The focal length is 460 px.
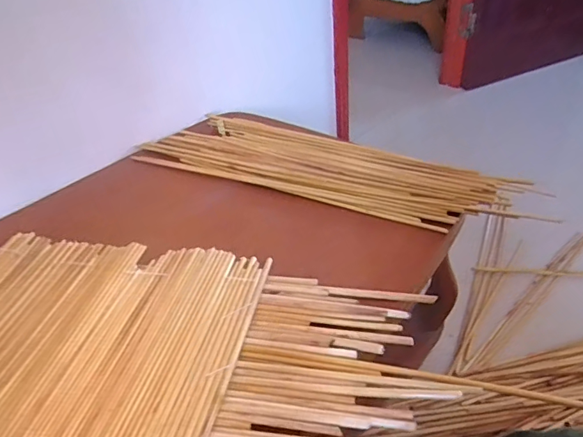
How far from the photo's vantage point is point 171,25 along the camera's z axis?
1.045m

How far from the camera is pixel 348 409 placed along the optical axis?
41.5 cm

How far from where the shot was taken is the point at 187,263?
1.879 feet

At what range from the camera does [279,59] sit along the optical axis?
3.804ft

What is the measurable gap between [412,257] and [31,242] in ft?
1.681

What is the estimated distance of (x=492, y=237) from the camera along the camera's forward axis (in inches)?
42.73

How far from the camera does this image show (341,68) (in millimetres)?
1233

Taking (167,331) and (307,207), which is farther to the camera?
(307,207)

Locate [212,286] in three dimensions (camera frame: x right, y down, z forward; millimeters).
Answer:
(-91, 79, 542)

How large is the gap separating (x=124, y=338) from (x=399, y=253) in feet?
1.193

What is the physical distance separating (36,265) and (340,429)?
1.428 ft

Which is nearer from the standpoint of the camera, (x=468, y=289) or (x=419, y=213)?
(x=419, y=213)

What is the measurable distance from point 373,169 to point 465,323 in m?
0.459

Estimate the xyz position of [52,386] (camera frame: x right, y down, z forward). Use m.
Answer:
(-0.232, 0.164, 0.466)

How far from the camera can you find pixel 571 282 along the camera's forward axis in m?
1.018

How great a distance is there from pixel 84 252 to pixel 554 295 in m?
0.997

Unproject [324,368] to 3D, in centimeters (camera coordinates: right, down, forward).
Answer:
(3.3, 14.9, 45.3)

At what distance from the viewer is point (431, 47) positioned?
2.505m

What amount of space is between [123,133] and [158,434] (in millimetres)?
783

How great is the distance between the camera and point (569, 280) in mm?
1016

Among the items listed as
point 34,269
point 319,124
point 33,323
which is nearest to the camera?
point 33,323

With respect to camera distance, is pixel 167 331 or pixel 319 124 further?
pixel 319 124

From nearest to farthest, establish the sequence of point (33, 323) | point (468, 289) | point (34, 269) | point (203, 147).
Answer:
point (33, 323)
point (34, 269)
point (203, 147)
point (468, 289)
